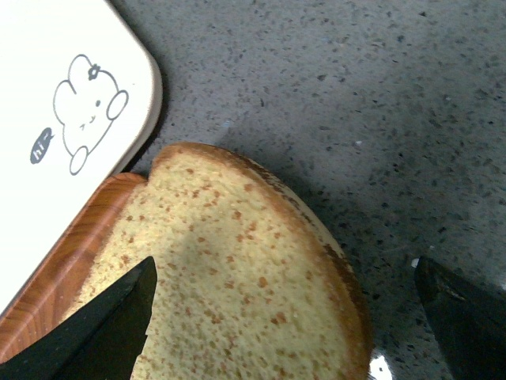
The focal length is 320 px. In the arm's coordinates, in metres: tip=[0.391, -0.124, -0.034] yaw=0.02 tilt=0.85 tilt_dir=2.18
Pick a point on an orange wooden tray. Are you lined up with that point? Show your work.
Orange wooden tray: pixel (35, 312)
Where the gripper would land if lowered straight down: (278, 264)
Gap right in the image ≈ -0.191 m
Gap up in the image ≈ -0.041 m
Image right, in the arm's axes = (cos(yaw), sin(yaw)) = (cos(0.02), sin(0.02)) = (1.000, 0.020)
Image up, in the arm's axes = (-sin(yaw), cos(yaw)) = (-0.020, 1.000)
Move = gap right × image right + gap up × image up = -0.191 × (1.000, 0.020) + (-0.041) × (-0.020, 1.000) = (-0.190, -0.045) m
New position = tip + move = (0.391, -0.124) + (-0.190, -0.045) = (0.201, -0.169) m
Distance to move = √((-0.190)² + (-0.045)²) = 0.195 m
Lined up (within 0.02 m)? 0.195 ≥ 0.02, so no
